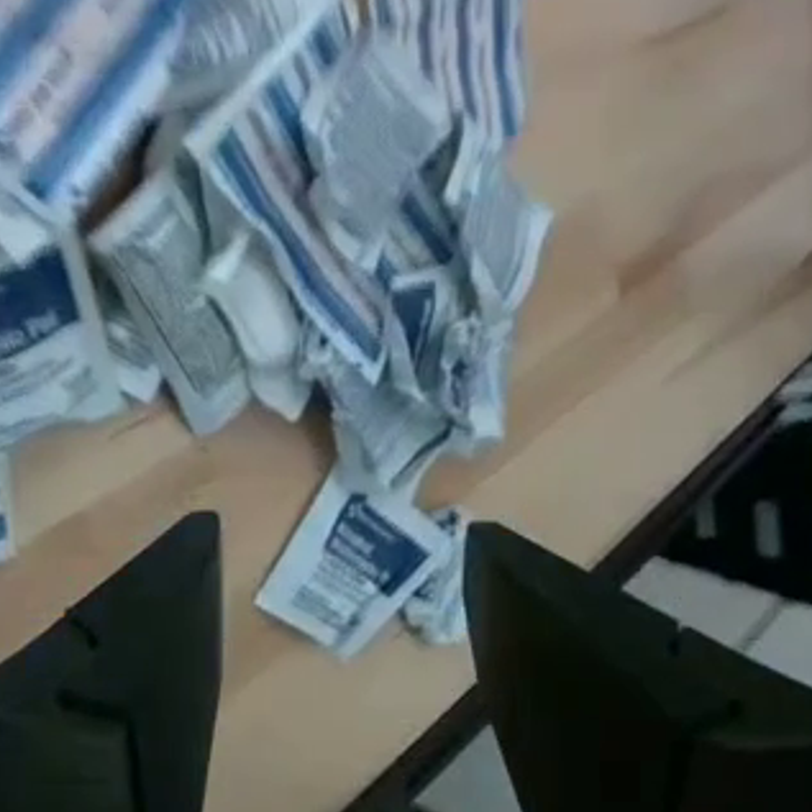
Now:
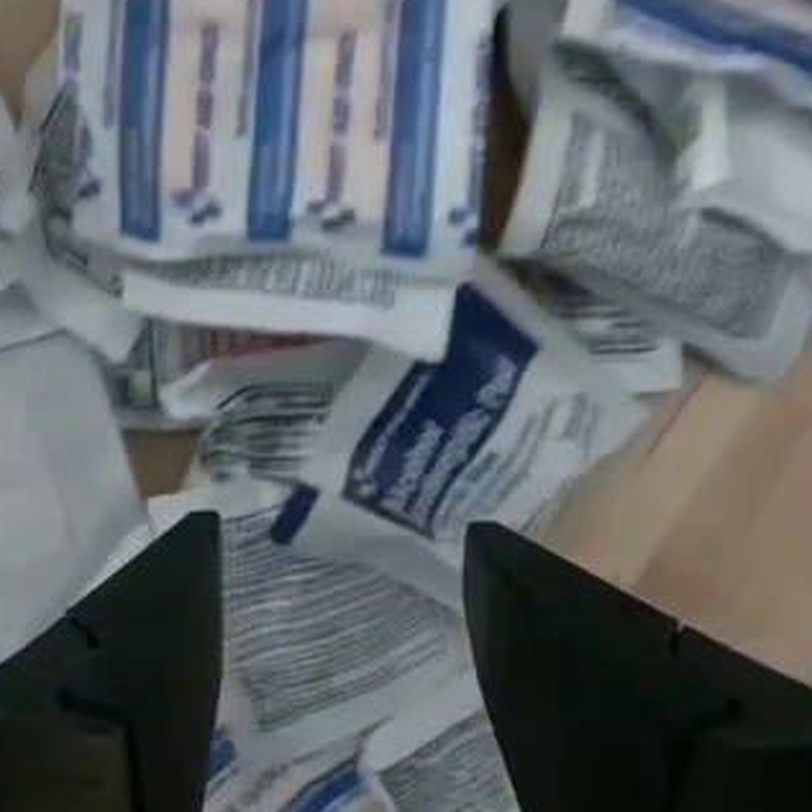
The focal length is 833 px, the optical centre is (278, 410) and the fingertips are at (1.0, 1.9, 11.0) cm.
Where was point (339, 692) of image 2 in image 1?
out of view
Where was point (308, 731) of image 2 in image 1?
out of view
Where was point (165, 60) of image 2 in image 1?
out of view
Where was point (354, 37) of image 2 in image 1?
[72, 62]
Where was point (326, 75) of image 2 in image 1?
[43, 69]
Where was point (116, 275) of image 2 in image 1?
out of view
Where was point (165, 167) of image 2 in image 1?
out of view
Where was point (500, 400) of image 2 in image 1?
[38, 335]
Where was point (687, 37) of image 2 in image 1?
[243, 196]
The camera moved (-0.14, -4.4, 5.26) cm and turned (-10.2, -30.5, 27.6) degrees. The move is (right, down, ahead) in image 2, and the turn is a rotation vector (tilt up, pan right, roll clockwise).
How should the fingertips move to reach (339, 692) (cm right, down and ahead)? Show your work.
In image 1: out of view, so can't triangulate
Estimated depth ~ 13.5 cm
Right of the camera = (x - centre x) * depth / focal length = (339 - 278) * 13.5 / 833 = 1.0 cm
Down from the camera = (y - centre y) * depth / focal length = (692 - 410) * 13.5 / 833 = 4.6 cm
From the fingertips = (right, down, depth) - fingertips = (1.0, 4.6, 13.5) - (1.0, 1.9, 11.0) = (0.0, 2.7, 2.5) cm
Between the fingers? no
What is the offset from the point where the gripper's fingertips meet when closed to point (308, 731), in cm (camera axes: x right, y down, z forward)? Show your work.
In image 1: out of view, so can't triangulate
Estimated depth ~ 13.5 cm
Right of the camera = (x - centre x) * depth / focal length = (308 - 278) * 13.5 / 833 = 0.5 cm
Down from the camera = (y - centre y) * depth / focal length = (731 - 410) * 13.5 / 833 = 5.2 cm
From the fingertips = (right, down, depth) - fingertips = (0.5, 5.2, 13.5) - (1.0, 1.9, 11.0) = (-0.5, 3.3, 2.5) cm
Between the fingers? no
